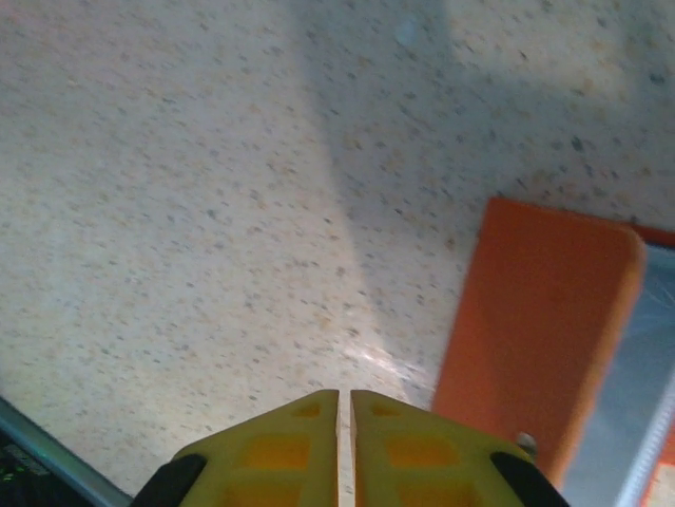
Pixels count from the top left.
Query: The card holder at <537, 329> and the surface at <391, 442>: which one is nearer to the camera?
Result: The surface at <391, 442>.
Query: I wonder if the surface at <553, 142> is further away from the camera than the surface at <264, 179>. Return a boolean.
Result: False
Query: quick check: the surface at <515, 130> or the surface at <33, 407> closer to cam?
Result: The surface at <515, 130>.
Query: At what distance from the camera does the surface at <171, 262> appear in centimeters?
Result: Approximately 21.7 cm.
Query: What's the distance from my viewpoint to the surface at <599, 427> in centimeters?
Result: Approximately 13.0 cm.
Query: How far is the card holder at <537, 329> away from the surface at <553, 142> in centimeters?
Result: Approximately 6.2 cm.
